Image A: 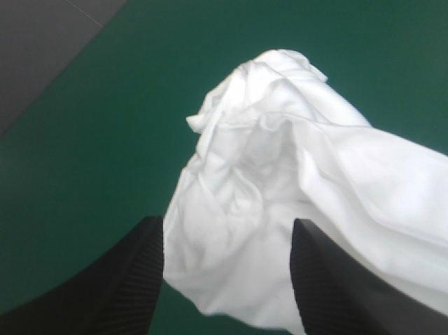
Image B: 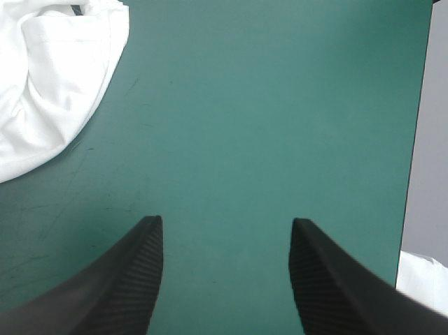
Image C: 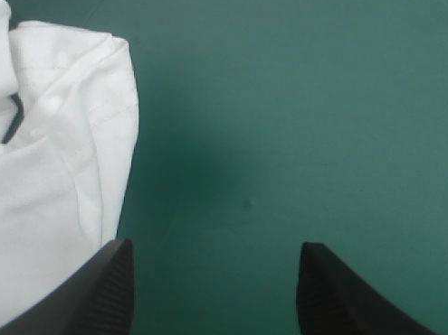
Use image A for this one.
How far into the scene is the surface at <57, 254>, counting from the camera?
approx. 35.8 centimetres
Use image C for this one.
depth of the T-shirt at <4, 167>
approx. 17.8 centimetres
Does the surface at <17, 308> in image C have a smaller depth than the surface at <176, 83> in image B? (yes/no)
yes
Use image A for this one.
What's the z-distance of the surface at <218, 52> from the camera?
approx. 32.7 centimetres
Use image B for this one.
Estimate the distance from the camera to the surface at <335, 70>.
approx. 44.9 centimetres
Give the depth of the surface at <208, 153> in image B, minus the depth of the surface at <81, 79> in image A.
-8.9 centimetres
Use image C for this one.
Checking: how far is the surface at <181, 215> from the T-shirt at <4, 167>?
approx. 7.6 centimetres
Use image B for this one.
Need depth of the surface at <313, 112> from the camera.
approx. 42.7 centimetres
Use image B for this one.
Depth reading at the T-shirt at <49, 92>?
approx. 32.7 centimetres
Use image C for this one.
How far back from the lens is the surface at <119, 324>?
approx. 10.6 centimetres
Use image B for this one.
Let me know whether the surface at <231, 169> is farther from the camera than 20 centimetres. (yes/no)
yes
